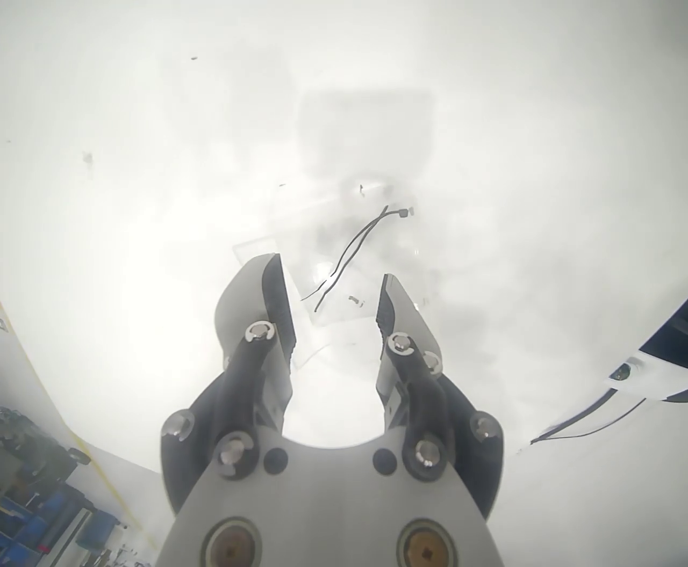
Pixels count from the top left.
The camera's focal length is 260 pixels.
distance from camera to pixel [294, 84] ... 0.129 metres.
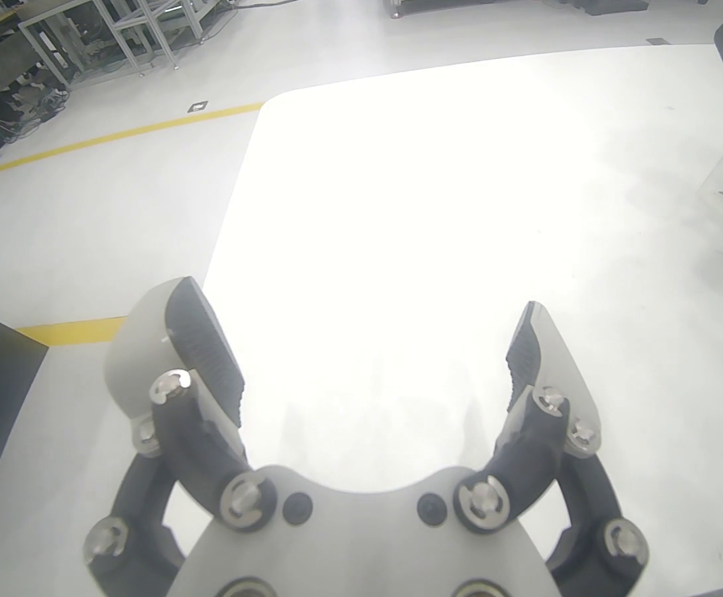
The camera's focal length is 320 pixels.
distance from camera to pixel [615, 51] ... 0.412 metres.
